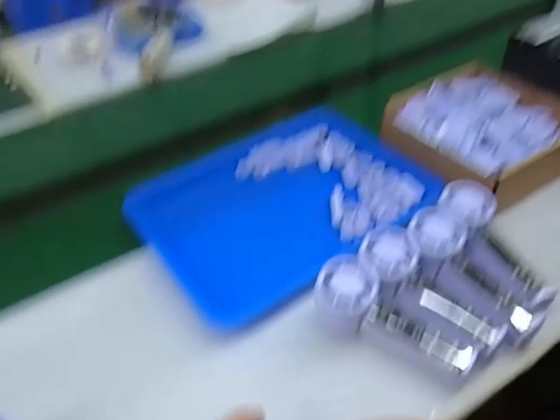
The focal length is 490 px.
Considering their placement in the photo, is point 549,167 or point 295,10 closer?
point 549,167

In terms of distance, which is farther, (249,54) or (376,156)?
(249,54)

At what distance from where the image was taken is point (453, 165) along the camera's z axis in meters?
0.59

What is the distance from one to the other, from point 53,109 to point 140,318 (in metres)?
0.47

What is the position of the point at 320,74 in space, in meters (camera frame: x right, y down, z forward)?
(0.091, -0.303, 1.086)

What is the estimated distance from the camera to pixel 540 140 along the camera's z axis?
64.0 cm

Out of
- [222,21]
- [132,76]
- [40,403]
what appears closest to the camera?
[40,403]

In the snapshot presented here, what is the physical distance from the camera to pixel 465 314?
0.44 metres

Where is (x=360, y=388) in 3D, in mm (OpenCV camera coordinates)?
(77, 170, 462)

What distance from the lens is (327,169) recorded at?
67.7 cm

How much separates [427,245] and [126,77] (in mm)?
660

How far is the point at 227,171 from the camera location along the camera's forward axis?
67.5 centimetres

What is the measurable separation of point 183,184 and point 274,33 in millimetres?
482

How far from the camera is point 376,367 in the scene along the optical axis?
0.46m

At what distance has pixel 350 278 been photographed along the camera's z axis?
0.47 metres

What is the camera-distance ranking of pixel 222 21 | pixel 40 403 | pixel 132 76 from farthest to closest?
pixel 222 21 > pixel 132 76 > pixel 40 403

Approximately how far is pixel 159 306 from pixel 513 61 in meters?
0.58

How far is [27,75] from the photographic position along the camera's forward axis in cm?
90.5

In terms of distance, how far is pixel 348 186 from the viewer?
25.42 inches

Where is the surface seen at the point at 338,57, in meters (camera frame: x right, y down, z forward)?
(0.131, -0.345, 1.098)

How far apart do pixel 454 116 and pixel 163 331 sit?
0.47 metres

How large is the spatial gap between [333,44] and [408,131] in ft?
1.68

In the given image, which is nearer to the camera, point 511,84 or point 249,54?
point 511,84
